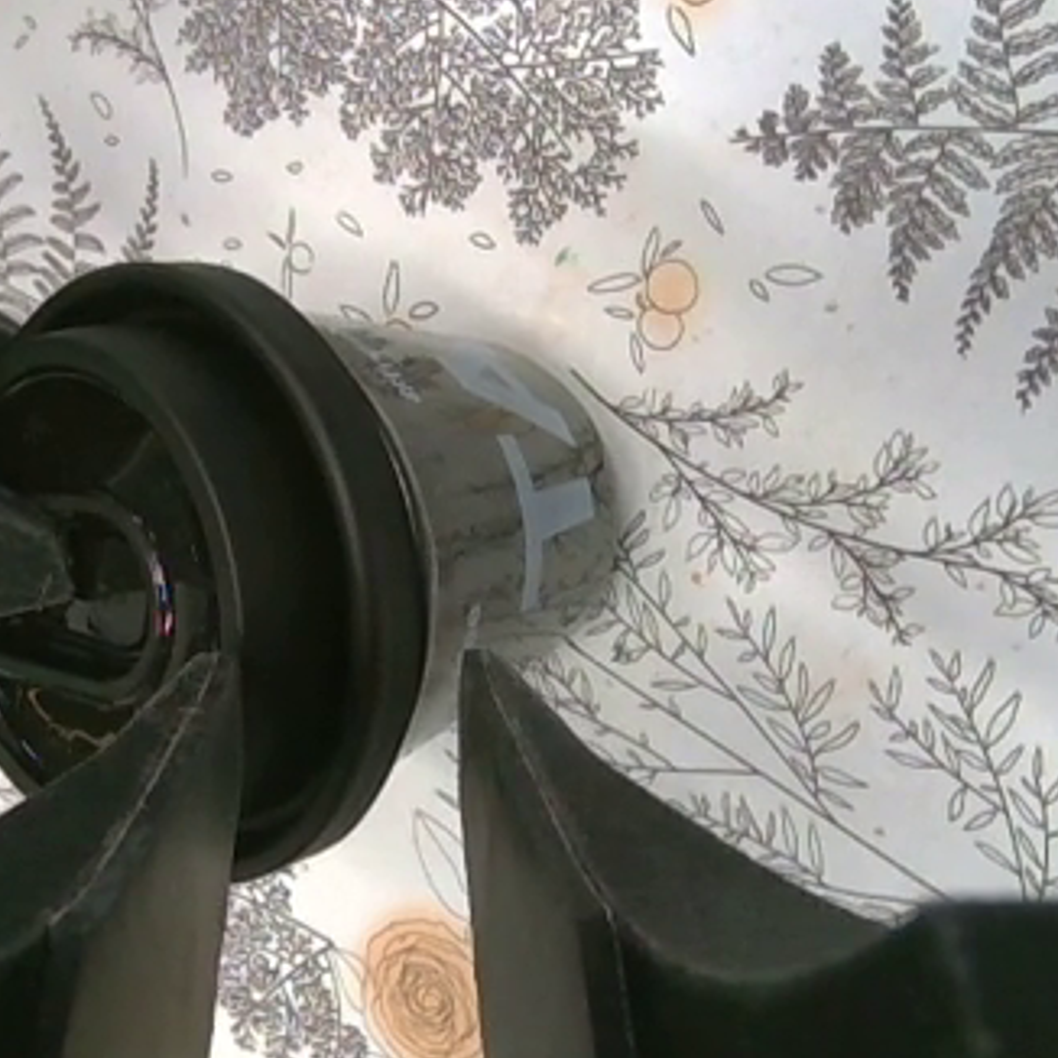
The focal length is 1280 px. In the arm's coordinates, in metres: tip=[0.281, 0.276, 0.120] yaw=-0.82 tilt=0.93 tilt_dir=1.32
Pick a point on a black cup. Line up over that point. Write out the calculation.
Black cup: at (335, 504)
Spot straight below the gripper: (406, 665)
Error right in the picture: about -0.006 m
Error up in the picture: about 0.020 m
Picture right, in the arm's axes = (cos(yaw), sin(yaw)) = (cos(-0.82), sin(-0.82)) = (0.682, -0.731)
Picture up, in the arm's axes = (-sin(yaw), cos(yaw)) = (0.731, 0.682)
Move = error right * picture right + error up * picture up = -0.006 * (0.682, -0.731) + 0.020 * (0.731, 0.682) = (0.011, 0.018) m
Target = tip + move = (0.281, 0.276) + (0.011, 0.018) = (0.292, 0.294) m
Distance to move = sqrt(0.011^2 + 0.018^2) = 0.021 m
Lined up before the move (within 0.02 m)? 0.021 >= 0.02, so no
